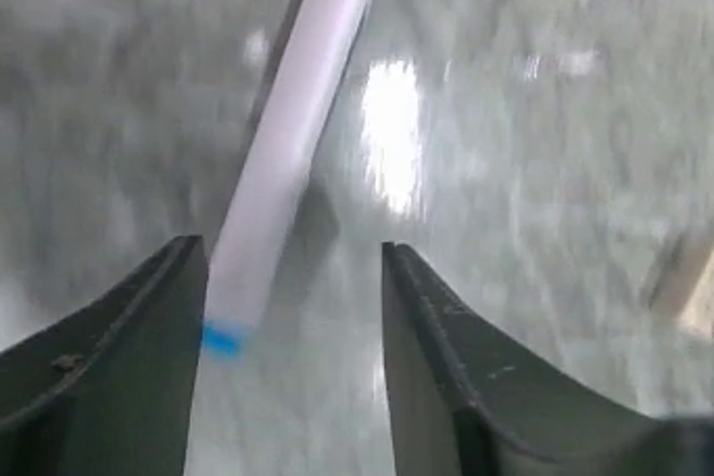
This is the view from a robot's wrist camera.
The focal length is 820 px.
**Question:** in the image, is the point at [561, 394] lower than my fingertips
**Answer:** Yes

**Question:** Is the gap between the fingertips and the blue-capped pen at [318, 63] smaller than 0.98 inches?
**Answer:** No

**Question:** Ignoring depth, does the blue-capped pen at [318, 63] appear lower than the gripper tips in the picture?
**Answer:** No

